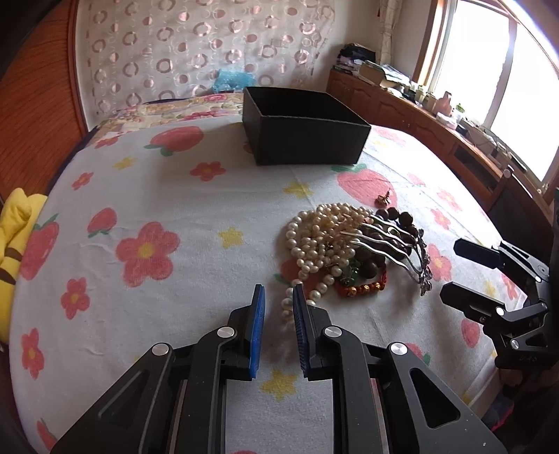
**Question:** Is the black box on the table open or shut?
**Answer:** The black box is open at the top.

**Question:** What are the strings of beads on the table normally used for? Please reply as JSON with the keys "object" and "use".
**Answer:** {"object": "strings of beads", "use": "worn as jewellery"}

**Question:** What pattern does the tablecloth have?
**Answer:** The tablecloth is pale with red and yellow flowers and red strawberries on it.

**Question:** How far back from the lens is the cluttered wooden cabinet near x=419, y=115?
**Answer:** 1031 millimeters

